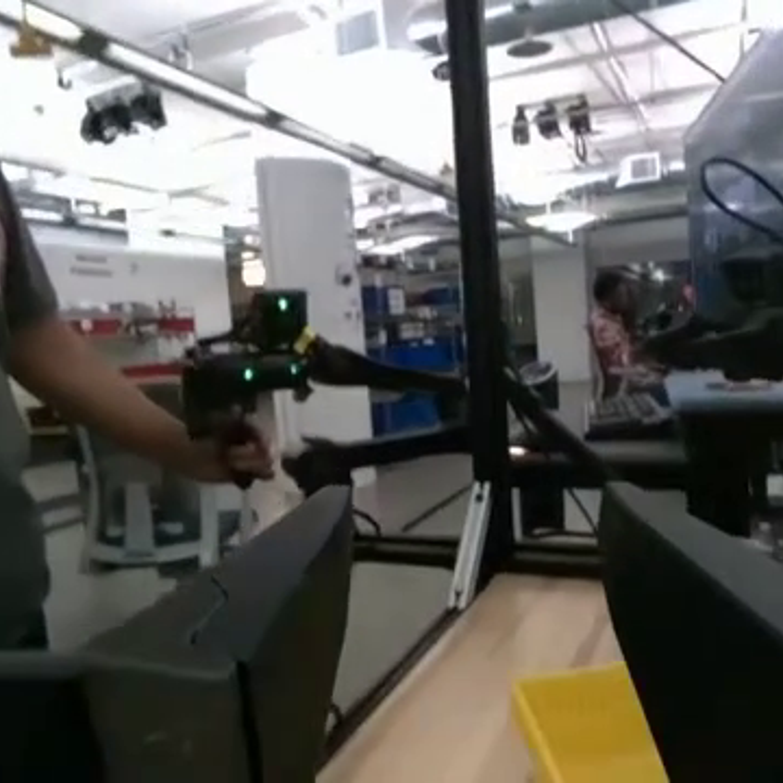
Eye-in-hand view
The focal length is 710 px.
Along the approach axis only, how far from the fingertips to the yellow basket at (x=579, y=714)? 24.6 centimetres.
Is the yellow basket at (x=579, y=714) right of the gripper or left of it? Right.
